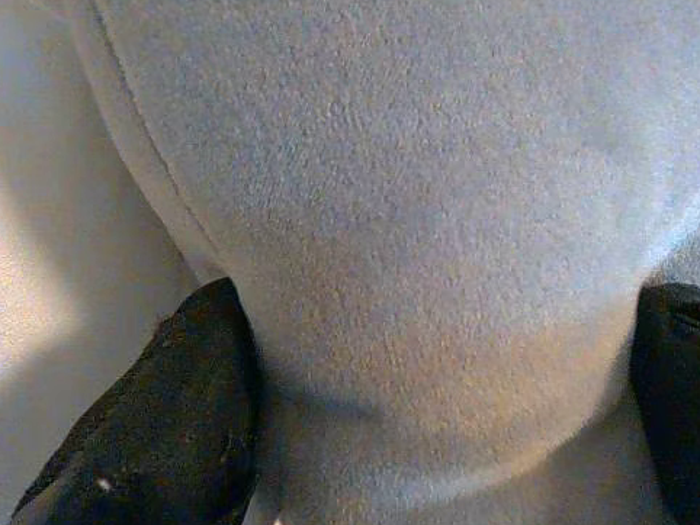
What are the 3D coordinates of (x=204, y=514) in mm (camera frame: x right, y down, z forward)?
(-17, 29, 70)

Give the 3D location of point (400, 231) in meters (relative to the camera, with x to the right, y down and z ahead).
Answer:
(0.006, -0.003, 0.066)

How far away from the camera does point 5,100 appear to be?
0.383 ft

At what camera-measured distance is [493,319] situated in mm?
68

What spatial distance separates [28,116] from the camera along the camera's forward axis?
119 mm

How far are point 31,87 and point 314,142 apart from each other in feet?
0.274

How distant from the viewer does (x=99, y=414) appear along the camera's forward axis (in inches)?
2.65

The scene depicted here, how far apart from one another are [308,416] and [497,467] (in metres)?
0.025

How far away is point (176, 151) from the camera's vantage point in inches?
2.72

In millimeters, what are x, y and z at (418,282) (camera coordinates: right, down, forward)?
(8, 2, 67)

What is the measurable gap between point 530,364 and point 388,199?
1.08 inches

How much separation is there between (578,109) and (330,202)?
31 millimetres

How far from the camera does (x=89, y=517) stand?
0.058m

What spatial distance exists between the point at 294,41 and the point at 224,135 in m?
0.013

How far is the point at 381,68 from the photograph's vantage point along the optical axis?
0.064 metres

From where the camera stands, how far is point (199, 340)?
72mm

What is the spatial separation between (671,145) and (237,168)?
0.187ft

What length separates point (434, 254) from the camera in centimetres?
6.6
